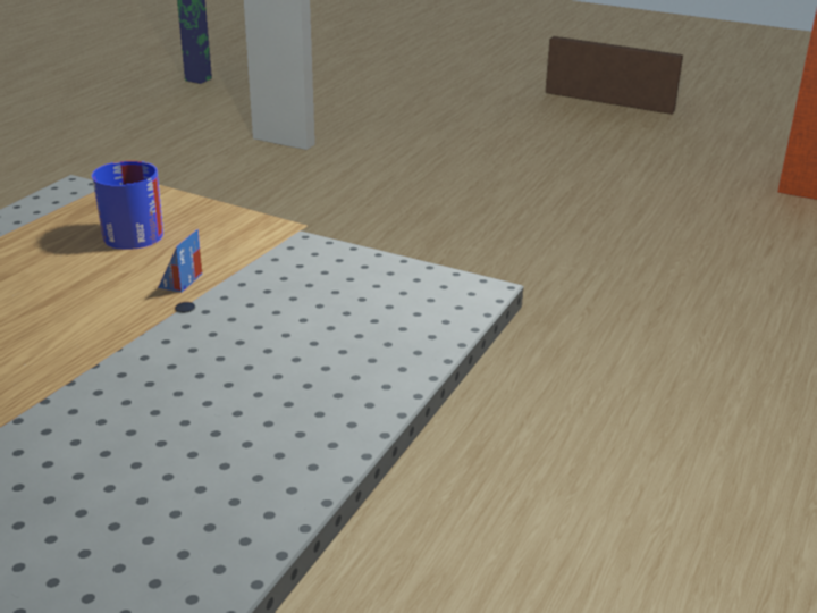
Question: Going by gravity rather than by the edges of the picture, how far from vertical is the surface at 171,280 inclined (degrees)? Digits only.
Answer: 0

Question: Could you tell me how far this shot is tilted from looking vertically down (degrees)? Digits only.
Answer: 60

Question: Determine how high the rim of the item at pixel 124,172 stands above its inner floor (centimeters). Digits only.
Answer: 8

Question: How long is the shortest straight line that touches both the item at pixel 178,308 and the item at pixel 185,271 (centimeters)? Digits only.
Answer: 2

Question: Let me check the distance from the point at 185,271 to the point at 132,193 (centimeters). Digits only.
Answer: 12

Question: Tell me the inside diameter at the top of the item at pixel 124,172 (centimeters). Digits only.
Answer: 7

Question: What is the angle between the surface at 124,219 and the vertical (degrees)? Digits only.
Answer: 1

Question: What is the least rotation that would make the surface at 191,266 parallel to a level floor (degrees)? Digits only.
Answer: 90

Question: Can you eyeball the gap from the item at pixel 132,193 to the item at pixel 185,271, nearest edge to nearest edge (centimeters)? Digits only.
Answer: 7

